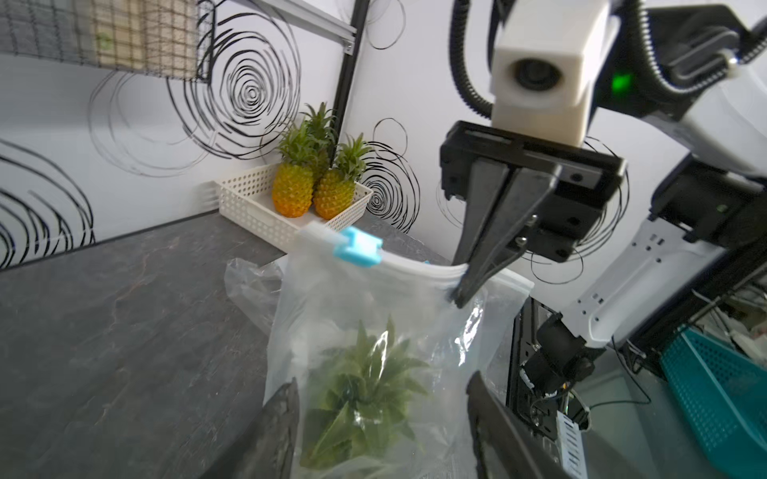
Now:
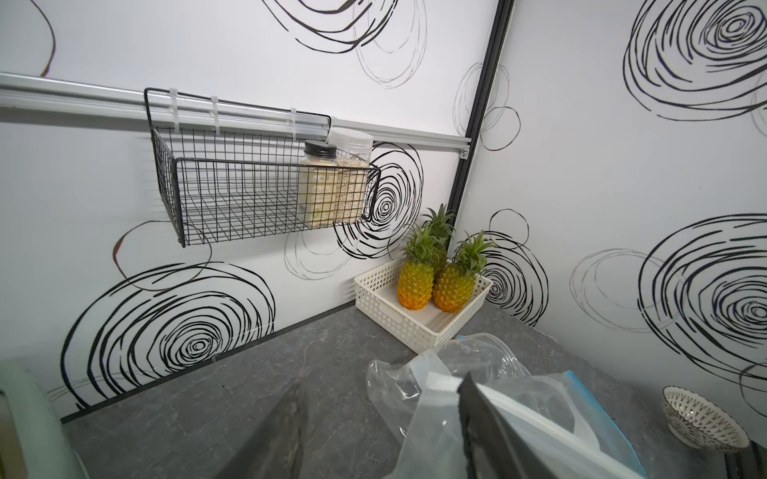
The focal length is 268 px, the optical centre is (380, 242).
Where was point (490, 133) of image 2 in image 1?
[376, 27]
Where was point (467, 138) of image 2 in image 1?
[352, 27]
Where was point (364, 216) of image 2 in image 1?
[201, 75]
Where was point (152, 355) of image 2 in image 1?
out of view
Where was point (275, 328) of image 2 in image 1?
[97, 237]
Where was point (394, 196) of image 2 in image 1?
[262, 82]
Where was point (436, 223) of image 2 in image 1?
[314, 123]
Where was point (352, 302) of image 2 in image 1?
[216, 209]
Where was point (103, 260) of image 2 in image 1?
out of view
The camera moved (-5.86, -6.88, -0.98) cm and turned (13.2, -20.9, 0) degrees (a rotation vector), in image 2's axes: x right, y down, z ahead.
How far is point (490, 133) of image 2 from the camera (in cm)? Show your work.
Same point in image 1: (376, 27)
Lens distortion: small, but non-square pixels can throw off triangulation
Estimated depth ≈ 82.2 cm
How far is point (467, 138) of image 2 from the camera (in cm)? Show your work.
Same point in image 1: (352, 27)
Lens distortion: small, but non-square pixels can throw off triangulation
Estimated depth ≈ 82.7 cm
